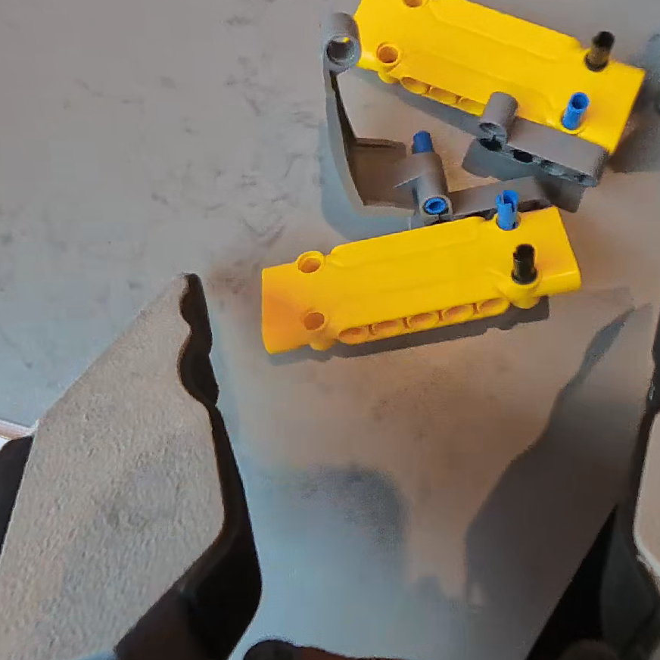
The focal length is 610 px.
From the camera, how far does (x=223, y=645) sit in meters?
0.077

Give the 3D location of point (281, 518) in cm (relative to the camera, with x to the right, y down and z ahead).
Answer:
(-1.0, 4.6, 15.3)

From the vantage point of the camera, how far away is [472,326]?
152 mm

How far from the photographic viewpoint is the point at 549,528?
146mm

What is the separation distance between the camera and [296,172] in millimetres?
160

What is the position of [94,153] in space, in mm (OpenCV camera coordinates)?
(-56, -44, 165)

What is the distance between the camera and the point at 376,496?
0.151 m

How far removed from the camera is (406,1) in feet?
0.507

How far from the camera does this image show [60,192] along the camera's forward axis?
0.542 feet

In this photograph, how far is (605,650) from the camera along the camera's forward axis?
5.6 cm

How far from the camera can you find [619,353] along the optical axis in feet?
0.483
